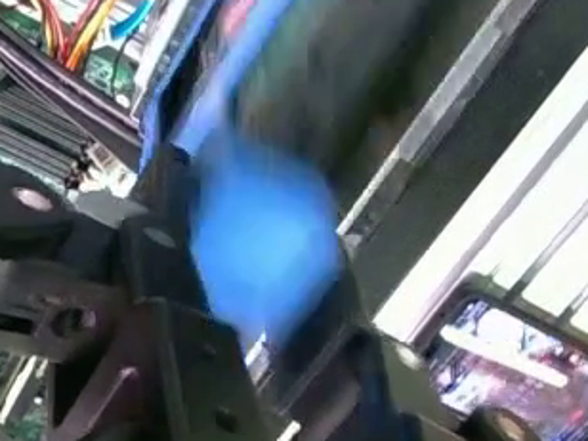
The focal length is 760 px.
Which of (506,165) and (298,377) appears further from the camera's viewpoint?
(506,165)

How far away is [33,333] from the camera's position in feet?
0.34

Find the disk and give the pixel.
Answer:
(266, 231)

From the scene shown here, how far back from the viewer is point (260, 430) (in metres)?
0.08

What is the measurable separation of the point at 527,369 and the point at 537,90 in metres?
0.30

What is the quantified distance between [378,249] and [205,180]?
0.11 meters

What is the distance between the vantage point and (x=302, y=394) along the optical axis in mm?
126

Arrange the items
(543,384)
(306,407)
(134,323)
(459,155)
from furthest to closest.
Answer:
(543,384)
(459,155)
(306,407)
(134,323)

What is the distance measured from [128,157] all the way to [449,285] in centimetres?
23.5

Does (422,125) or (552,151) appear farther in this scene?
(552,151)

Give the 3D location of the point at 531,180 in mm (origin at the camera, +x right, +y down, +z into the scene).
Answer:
(130, -21, 444)

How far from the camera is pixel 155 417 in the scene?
8.0cm

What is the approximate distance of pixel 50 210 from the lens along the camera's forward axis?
105mm

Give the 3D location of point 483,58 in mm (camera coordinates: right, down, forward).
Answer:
(53, -46, 228)

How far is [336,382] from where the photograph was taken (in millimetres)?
122

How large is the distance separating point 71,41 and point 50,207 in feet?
0.70

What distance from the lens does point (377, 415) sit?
0.11 m

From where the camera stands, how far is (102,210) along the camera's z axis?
0.391ft
